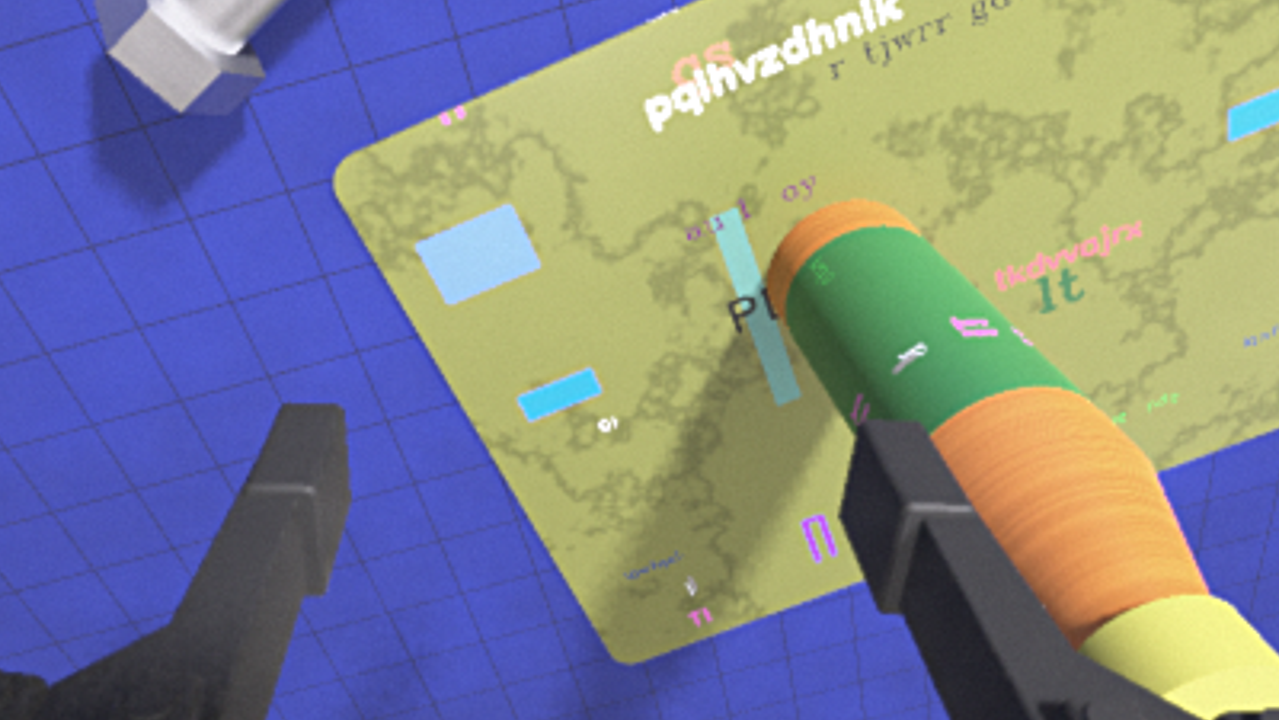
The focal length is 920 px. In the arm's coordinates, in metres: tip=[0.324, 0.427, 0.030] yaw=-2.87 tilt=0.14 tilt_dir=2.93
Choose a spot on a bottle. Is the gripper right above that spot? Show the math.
Bottle: at (1018, 456)
Spot straight below the gripper: (512, 123)
Gap right in the image ≈ 0.086 m
Gap up in the image ≈ -0.027 m
Image right, in the arm's axes = (cos(yaw), sin(yaw)) = (cos(-2.87), sin(-2.87)) = (-0.963, -0.268)
Image up, in the arm's axes = (-sin(yaw), cos(yaw)) = (0.268, -0.963)
Move = gap right · image right + gap up · image up = 0.086 · (-0.963, -0.268) + (-0.027) · (0.268, -0.963) = (-0.090, 0.003) m
Target = tip + move = (0.324, 0.427) + (-0.090, 0.003) = (0.234, 0.430) m
Length of the move = √((-0.090)² + 0.003²) = 0.090 m
Lined up (within 0.02 m)? 0.090 ≥ 0.02, so no
